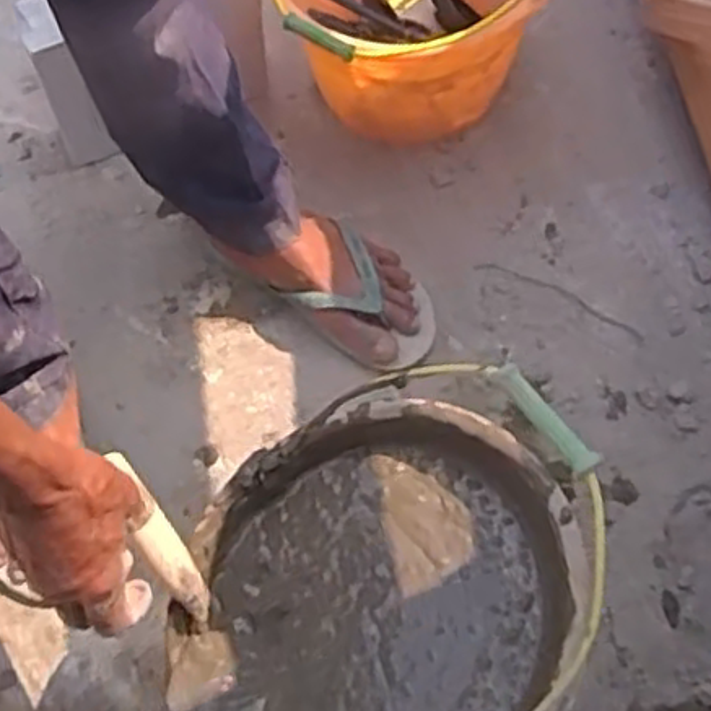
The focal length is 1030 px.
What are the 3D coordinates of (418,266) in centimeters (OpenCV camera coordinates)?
(6.5, -9.3, 106.2)

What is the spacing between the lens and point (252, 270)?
1.011 m

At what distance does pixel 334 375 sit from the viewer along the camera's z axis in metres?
1.004

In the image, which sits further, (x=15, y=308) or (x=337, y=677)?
(x=15, y=308)

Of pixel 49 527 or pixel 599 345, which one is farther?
pixel 599 345

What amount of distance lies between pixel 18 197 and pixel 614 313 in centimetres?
65.3

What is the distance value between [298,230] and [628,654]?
0.462 metres

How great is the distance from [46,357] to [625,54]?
72.5cm

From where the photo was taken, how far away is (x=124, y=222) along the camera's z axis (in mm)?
1096

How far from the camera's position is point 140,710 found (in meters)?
0.884

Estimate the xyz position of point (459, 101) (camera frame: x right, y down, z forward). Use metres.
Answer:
(0.106, -0.258, 1.028)

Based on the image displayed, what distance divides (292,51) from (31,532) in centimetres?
71.8

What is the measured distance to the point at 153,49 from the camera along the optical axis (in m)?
0.736

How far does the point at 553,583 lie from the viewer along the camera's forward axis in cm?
73.0

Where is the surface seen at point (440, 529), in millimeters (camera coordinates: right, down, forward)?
(61, 124, 777)

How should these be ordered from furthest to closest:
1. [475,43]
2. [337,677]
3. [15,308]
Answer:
[475,43] → [15,308] → [337,677]

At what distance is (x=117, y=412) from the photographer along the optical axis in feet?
3.316

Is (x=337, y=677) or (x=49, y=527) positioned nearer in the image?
(x=49, y=527)

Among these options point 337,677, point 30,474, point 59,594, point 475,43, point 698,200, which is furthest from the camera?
point 698,200

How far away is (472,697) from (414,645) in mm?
50

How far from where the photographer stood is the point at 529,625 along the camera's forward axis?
2.434 feet

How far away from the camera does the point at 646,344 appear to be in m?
1.002

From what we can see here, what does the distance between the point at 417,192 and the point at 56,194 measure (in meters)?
0.412
